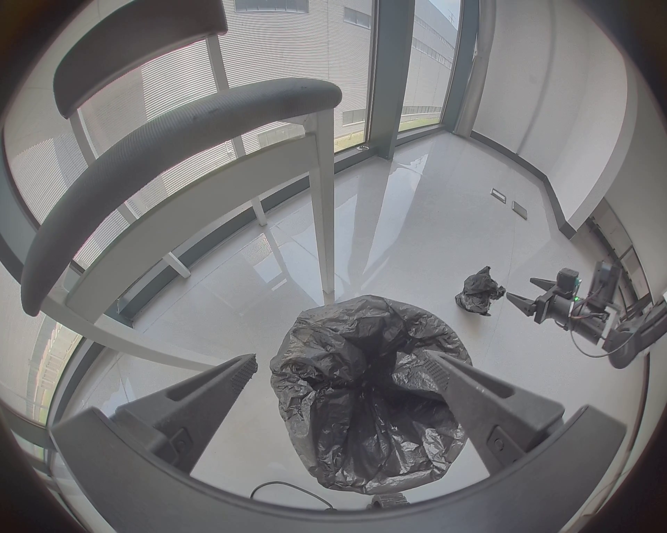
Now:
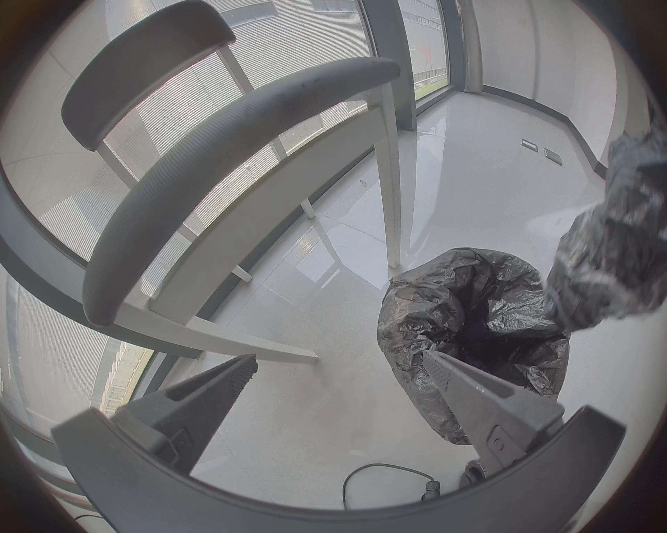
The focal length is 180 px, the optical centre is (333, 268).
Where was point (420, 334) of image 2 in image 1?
[302, 379]
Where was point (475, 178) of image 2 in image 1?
[434, 218]
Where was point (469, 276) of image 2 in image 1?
[377, 326]
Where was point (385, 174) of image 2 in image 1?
[317, 204]
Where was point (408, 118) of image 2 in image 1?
[386, 147]
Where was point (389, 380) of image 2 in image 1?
hidden
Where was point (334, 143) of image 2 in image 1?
[243, 172]
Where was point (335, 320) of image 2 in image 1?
[259, 335]
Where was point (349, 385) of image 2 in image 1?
[261, 402]
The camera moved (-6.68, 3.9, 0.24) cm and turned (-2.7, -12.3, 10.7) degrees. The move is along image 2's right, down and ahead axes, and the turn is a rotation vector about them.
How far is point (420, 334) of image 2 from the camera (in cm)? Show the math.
In image 1: (302, 379)
Lens distortion: too large to triangulate
Depth ≈ 17.8 cm
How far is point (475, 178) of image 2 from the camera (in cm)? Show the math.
In image 1: (434, 218)
Lens distortion: too large to triangulate
Depth ≈ 55.8 cm
